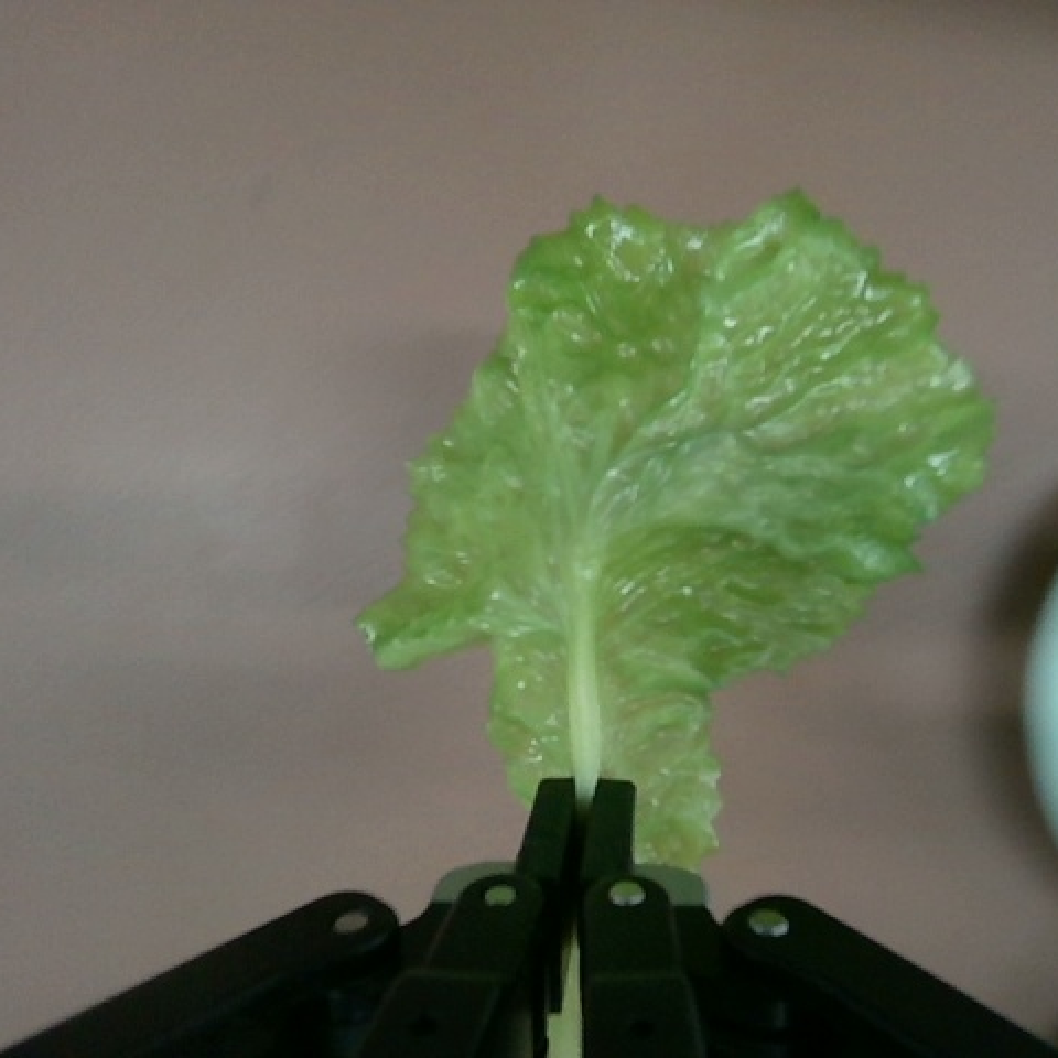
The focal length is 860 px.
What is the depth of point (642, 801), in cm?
16.8
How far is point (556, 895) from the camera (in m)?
0.127
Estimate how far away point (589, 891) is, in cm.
11.9
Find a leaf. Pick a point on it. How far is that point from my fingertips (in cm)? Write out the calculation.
Where the fingertips would meet: pixel (583, 861), depth: about 16.4 cm
Leaf: pixel (710, 435), depth: about 16.1 cm
Forward = object depth - fingertip depth = 16.1 - 16.4 = -0.3 cm
Right of the fingertips: about 2.4 cm
Down from the fingertips: about -8.2 cm
Straight-line distance = sqrt(forward^2 + right^2 + down^2) = sqrt((-0.3)^2 + 2.4^2 + (-8.2)^2) = 8.5 cm
